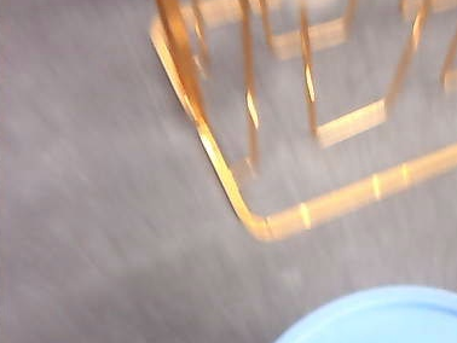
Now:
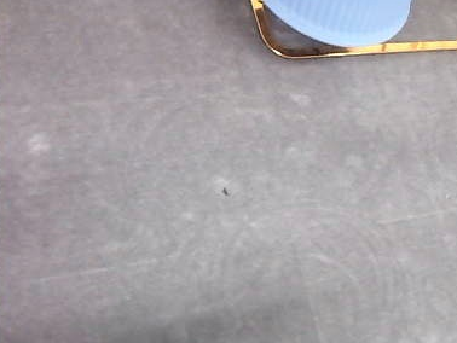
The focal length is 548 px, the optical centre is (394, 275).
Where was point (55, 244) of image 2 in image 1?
out of view
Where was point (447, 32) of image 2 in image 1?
[439, 141]
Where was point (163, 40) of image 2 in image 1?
[136, 253]
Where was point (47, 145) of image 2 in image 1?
out of view
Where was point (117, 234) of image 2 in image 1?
out of view
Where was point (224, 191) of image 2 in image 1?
out of view
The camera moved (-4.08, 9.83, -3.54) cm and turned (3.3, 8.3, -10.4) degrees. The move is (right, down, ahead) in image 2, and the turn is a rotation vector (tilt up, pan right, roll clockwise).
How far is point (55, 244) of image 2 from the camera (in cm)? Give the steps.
In image 1: out of view, so can't triangulate
Estimated depth ≈ 23.5 cm
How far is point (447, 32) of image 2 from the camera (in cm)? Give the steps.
In image 1: (439, 141)
Lens distortion: small
Without the rotation = (439, 141) rotated by (-3.3, -8.3, 10.4) degrees = (380, 177)
Shift in y = 177 − 32 = 145 px
Pixels from centre = 177 − 275 = -98 px
Depth = (focal length × move down − pixels from centre × move ahead) ÷ shift = (548 × 9.83 − (-98) × (-3.54)) ÷ 145 = (5386.84 − 346.92) ÷ 145 = 5039.92 ÷ 145 = 34.8 cm
